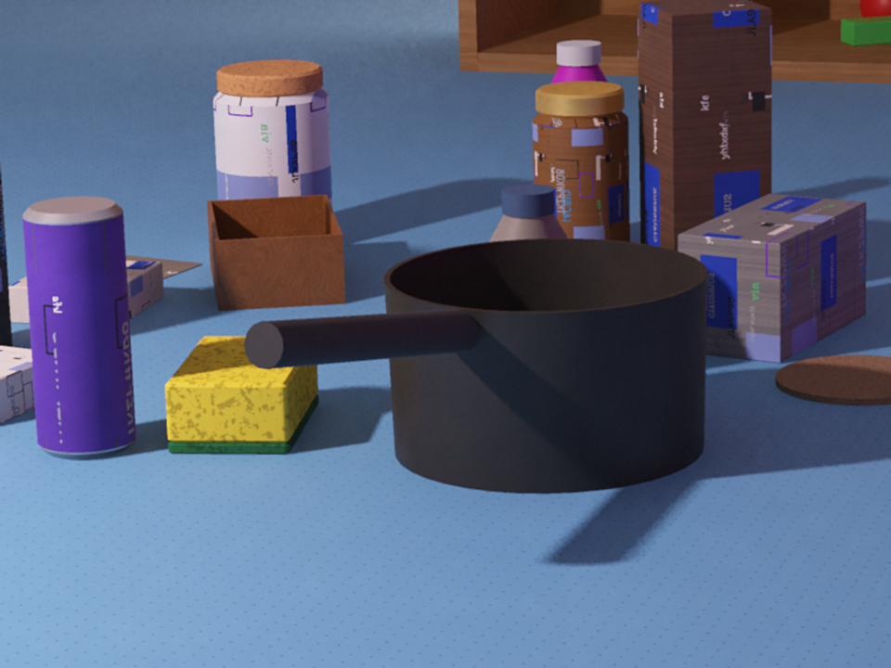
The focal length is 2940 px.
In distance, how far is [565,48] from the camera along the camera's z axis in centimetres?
198.7

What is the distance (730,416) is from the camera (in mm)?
1616

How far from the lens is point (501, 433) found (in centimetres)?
148.5

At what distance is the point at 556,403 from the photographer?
1476mm

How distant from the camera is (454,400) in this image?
1.492 meters

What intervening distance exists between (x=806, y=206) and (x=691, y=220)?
8.1 cm

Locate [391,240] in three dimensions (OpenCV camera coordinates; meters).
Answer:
(-0.038, -0.066, 2.070)

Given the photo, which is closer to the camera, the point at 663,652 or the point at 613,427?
the point at 663,652

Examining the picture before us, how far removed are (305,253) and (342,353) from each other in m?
0.512

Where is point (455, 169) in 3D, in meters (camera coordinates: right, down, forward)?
(0.008, -0.129, 2.313)

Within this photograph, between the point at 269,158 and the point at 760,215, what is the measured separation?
1.286 ft

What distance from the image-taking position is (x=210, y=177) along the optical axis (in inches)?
90.90

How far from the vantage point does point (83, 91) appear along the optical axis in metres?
2.723

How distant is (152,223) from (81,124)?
428 mm

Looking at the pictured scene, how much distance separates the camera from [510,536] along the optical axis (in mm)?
1424

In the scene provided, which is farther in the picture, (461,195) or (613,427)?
(461,195)

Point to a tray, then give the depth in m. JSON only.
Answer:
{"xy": [276, 259], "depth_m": 1.880}

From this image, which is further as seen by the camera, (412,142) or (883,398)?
(412,142)

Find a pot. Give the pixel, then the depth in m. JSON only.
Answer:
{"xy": [529, 366], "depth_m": 1.472}
